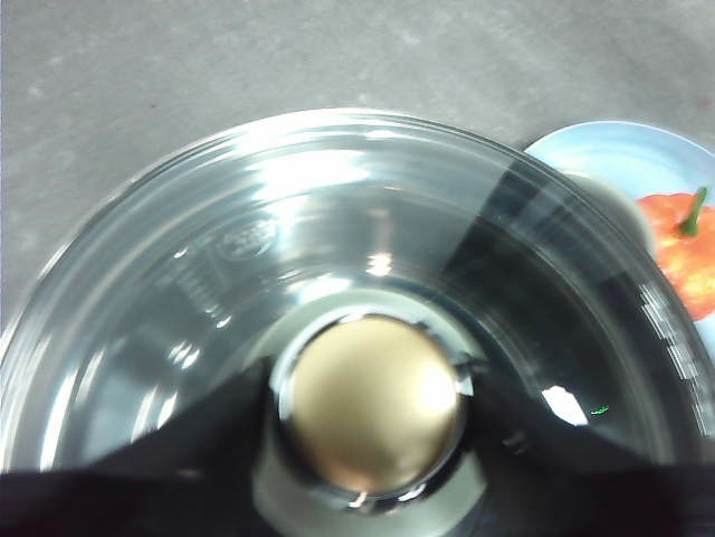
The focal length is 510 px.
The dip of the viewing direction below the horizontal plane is 67 degrees.
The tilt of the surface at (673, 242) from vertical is 76 degrees.
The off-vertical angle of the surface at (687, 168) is 78 degrees.
